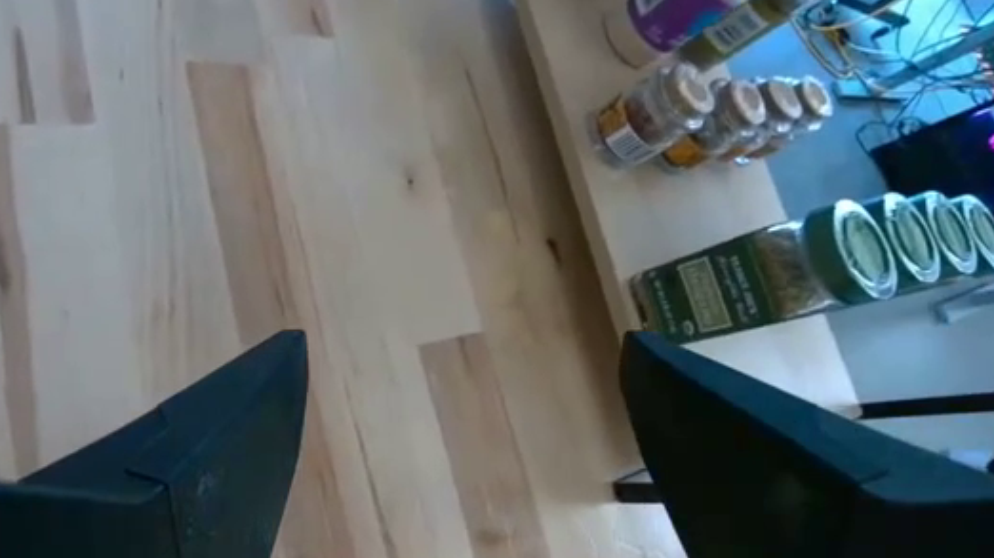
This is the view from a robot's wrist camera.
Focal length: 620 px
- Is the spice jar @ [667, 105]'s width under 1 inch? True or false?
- False.
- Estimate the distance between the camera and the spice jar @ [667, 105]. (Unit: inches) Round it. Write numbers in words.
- Thirteen inches.
